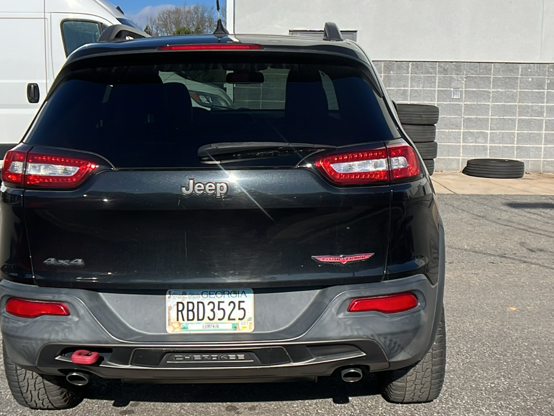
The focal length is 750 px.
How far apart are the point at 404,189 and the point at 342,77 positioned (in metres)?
0.57

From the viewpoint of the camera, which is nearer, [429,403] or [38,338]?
[38,338]

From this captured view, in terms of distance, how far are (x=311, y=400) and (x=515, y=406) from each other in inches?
38.3

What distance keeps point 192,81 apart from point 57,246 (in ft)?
3.03

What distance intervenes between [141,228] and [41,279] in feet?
1.43

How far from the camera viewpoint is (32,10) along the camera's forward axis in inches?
357

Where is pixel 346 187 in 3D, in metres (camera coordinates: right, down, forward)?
(0.26, -0.07, 2.79)

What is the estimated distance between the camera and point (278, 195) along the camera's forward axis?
275 centimetres

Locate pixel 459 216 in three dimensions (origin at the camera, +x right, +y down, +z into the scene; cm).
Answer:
(211, 10, 874)

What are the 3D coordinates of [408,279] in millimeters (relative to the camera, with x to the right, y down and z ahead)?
(498, 272, 2871)

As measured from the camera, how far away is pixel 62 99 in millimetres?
3031

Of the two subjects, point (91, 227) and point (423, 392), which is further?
point (423, 392)

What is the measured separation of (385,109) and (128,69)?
1062 millimetres

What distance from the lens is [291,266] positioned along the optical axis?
2757 millimetres

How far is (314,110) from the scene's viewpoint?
9.76 feet

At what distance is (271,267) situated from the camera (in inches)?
108

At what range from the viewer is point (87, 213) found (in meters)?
2.76

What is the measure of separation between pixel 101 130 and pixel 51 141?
0.20 metres

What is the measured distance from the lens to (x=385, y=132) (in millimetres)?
2951

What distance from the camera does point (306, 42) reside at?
3.23 m
